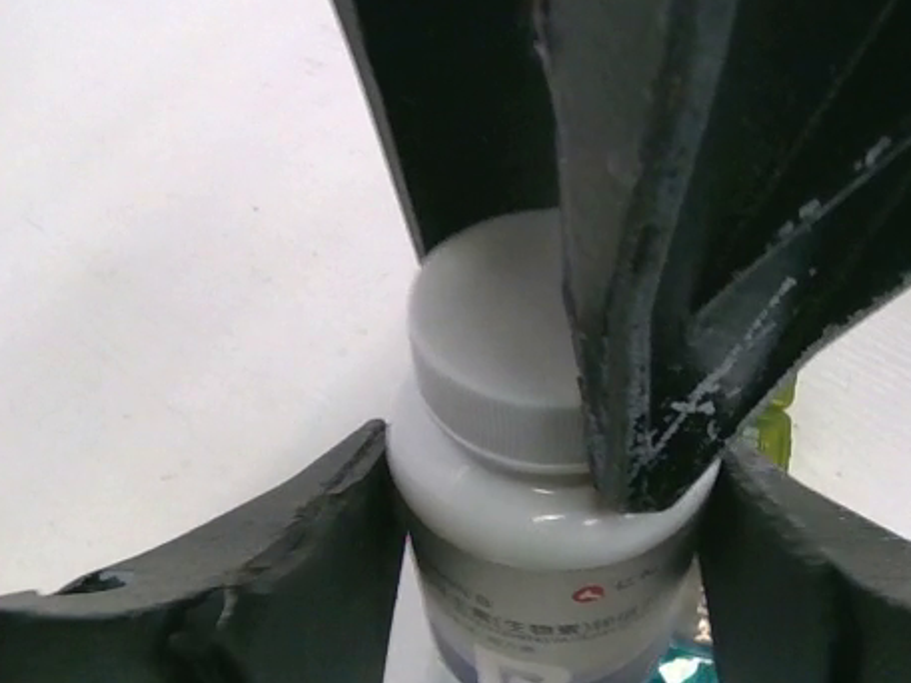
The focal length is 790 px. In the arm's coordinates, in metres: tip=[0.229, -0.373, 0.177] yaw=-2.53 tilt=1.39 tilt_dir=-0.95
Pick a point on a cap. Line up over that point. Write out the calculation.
Cap: at (490, 330)
Spot straight below the gripper: (550, 438)
Offset right in the picture ≈ -0.004 m
Offset up in the picture ≈ -0.008 m (measured parallel to the ground, though from here the point appears above the landing spot)
Picture right, in the arm's axes = (cos(yaw), sin(yaw)) = (cos(-2.53), sin(-2.53)) = (-0.819, -0.574)
Picture up, in the arm's axes = (-sin(yaw), cos(yaw)) = (0.574, -0.819)
Move = offset right × picture right + offset up × picture up = -0.004 × (-0.819, -0.574) + (-0.008) × (0.574, -0.819) = (-0.001, 0.009) m
Goal = tip + move = (0.229, -0.373) + (-0.001, 0.009) = (0.228, -0.364) m
Distance to move = √((-0.001)² + 0.009²) = 0.009 m
Lined up before the move (within 0.02 m)? 0.009 < 0.02, so yes
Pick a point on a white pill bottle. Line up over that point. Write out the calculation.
White pill bottle: at (556, 594)
Spot straight below the gripper: (550, 438)
Offset right in the picture ≈ 0.003 m
Offset up in the picture ≈ -0.035 m
Picture right, in the arm's axes = (cos(yaw), sin(yaw)) = (cos(-2.53), sin(-2.53)) = (-0.819, -0.574)
Picture up, in the arm's axes = (-sin(yaw), cos(yaw)) = (0.574, -0.819)
Move = offset right × picture right + offset up × picture up = 0.003 × (-0.819, -0.574) + (-0.035) × (0.574, -0.819) = (-0.023, 0.027) m
Goal = tip + move = (0.229, -0.373) + (-0.023, 0.027) = (0.206, -0.346) m
Distance to move = √((-0.023)² + 0.027²) = 0.035 m
Lined up before the move (within 0.02 m)? 0.035 ≥ 0.02, so no
